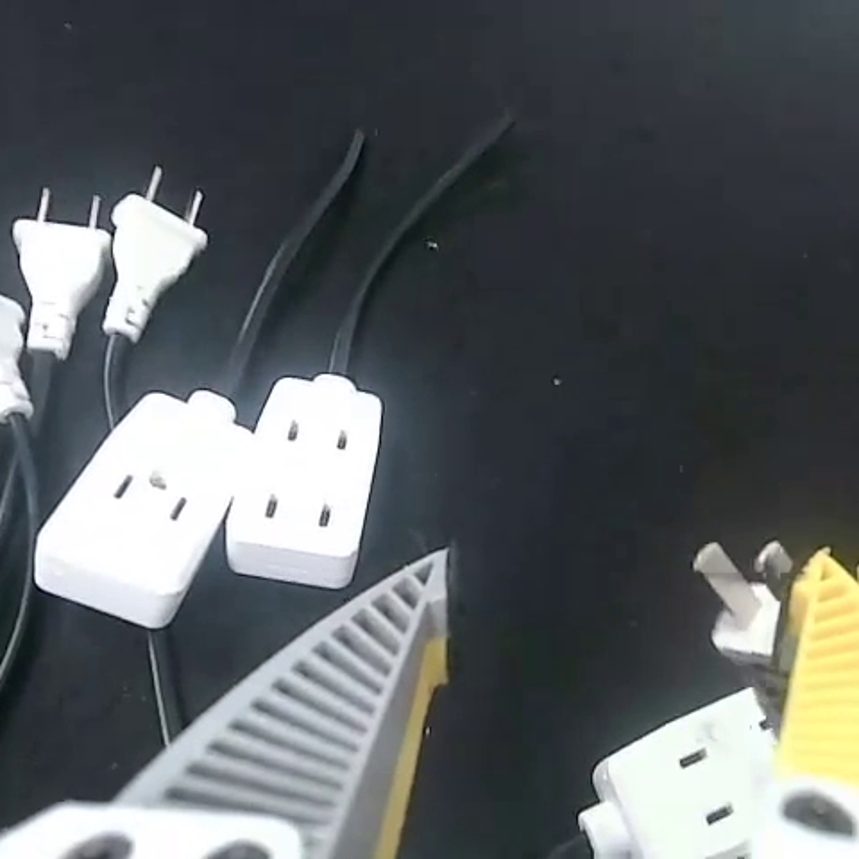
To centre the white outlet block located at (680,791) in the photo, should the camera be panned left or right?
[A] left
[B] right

B

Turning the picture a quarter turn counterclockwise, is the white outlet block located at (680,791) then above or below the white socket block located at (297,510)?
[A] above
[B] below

A

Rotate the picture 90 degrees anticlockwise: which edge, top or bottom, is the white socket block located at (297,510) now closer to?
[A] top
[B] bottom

B

